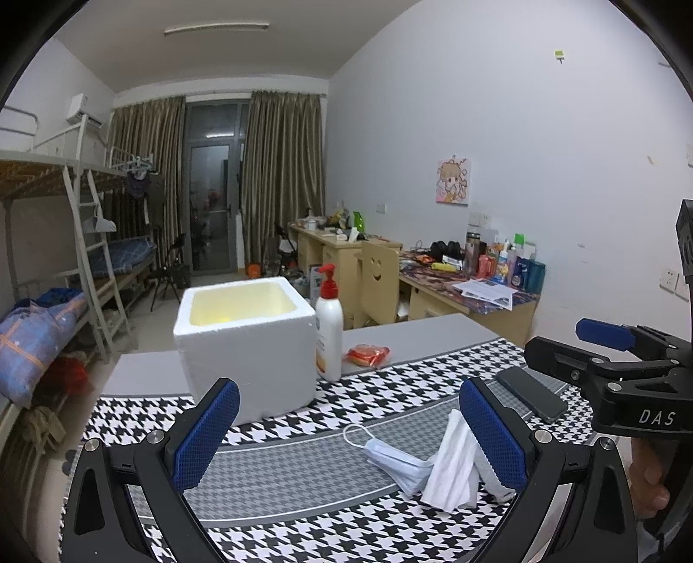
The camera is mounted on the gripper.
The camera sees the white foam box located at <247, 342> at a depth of 0.295m.
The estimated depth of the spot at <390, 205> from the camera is 2.186m.
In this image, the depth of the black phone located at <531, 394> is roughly 0.382m.
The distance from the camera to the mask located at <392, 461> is 0.254m.
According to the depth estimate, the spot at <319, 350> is 0.444m from the camera.
